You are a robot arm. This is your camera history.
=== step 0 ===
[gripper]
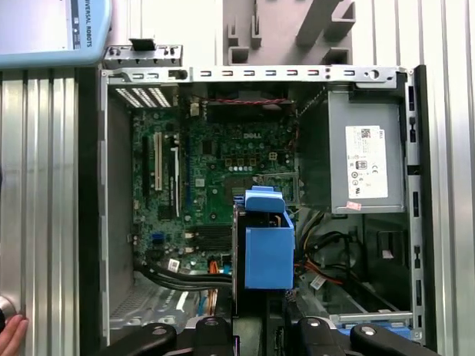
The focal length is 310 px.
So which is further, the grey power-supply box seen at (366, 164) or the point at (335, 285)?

the point at (335, 285)

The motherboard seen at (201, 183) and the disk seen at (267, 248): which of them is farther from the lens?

the motherboard

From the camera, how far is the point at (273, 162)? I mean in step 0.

about 461 mm

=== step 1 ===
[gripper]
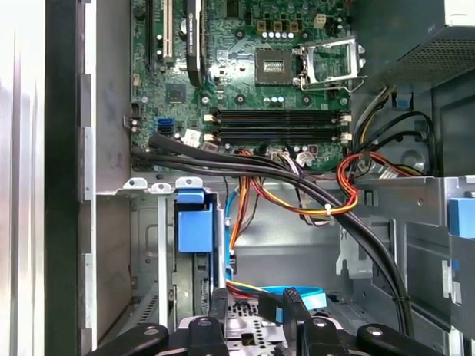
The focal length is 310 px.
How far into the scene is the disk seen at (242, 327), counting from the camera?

about 262 mm

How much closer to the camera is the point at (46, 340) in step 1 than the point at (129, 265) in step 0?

265 mm

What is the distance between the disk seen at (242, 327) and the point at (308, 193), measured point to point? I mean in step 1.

about 131 mm

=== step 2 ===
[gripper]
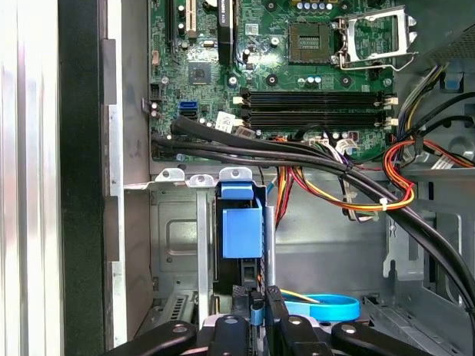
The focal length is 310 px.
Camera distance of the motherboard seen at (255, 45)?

about 302 mm

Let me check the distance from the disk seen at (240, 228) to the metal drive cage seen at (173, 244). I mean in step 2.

about 171 mm

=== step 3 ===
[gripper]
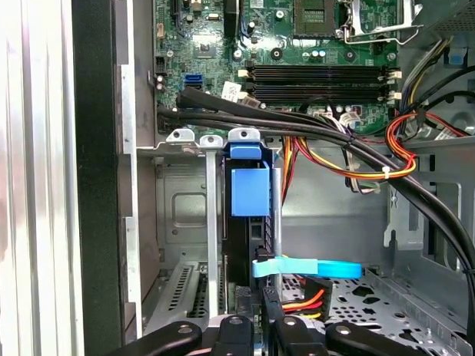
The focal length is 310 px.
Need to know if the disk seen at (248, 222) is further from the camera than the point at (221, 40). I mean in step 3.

no

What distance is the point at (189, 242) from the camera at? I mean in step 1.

about 193 mm

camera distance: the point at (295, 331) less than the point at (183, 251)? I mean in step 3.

yes

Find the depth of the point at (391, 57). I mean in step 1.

about 274 mm

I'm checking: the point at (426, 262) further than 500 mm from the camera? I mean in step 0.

no

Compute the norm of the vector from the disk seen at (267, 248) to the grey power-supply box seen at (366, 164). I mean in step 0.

about 241 mm

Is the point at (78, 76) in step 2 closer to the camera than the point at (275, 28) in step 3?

yes

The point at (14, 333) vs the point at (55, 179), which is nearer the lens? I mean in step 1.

the point at (55, 179)

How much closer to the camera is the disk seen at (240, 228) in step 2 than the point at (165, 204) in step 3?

158 mm

